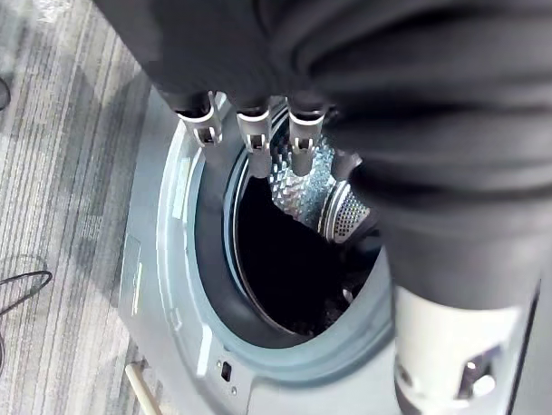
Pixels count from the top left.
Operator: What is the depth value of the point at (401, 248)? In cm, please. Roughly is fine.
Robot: Depth: 6 cm.
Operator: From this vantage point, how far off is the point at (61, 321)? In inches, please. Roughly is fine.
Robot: Somewhere near 22 in.
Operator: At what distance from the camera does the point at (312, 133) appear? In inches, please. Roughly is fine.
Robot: Roughly 5 in from the viewpoint.
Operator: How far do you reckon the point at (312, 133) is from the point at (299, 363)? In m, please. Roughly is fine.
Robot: Roughly 0.18 m in a straight line.
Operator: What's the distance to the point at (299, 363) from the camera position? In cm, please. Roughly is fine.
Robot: It's about 22 cm away.
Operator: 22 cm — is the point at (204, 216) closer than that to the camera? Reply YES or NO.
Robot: NO.
